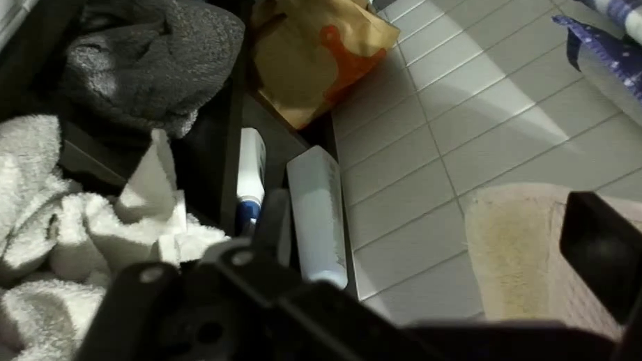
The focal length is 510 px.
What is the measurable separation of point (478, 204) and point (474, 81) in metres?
0.480

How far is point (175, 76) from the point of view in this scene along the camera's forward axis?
1.638 feet

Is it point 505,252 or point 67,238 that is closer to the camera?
point 505,252

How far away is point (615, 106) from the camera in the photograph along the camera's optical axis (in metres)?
0.534

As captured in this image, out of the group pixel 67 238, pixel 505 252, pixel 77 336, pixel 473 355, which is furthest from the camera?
pixel 67 238

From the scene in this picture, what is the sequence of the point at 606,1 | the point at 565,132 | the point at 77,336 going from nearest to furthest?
the point at 77,336, the point at 606,1, the point at 565,132

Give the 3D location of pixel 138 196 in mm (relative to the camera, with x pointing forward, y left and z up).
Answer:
(365, 129, -11)

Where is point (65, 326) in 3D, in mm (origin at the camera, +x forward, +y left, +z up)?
(276, 134, -76)

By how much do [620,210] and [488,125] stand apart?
449 mm

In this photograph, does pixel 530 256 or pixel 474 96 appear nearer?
pixel 530 256

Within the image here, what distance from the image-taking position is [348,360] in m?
0.081

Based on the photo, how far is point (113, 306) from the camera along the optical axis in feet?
0.329

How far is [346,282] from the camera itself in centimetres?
63.3

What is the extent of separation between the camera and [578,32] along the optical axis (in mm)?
473

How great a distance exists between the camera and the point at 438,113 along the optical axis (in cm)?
70.6

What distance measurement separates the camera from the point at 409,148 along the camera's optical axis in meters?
0.702

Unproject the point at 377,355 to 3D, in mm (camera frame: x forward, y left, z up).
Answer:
(80, -9, -27)

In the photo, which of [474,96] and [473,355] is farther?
[474,96]

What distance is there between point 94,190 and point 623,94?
0.449 meters

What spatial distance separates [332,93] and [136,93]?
310mm

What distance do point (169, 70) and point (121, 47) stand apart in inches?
2.08

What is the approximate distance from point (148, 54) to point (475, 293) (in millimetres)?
405

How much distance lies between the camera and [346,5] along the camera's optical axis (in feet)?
2.226
